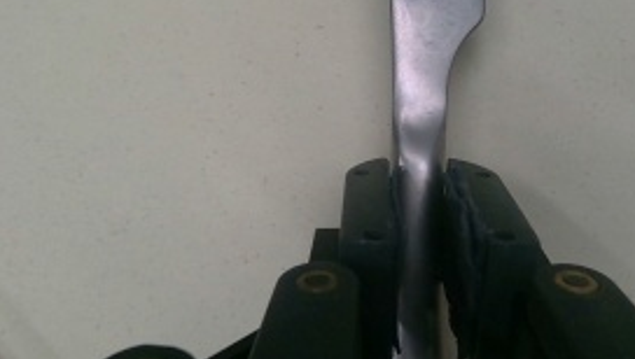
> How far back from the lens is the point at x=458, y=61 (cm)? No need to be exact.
11 cm
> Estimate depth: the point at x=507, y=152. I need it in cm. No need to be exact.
11 cm
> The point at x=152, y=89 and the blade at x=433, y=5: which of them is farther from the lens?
The point at x=152, y=89
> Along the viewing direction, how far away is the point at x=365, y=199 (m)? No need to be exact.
0.09 m
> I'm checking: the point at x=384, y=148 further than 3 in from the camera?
Yes
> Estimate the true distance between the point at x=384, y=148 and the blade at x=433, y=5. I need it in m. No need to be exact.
0.03 m
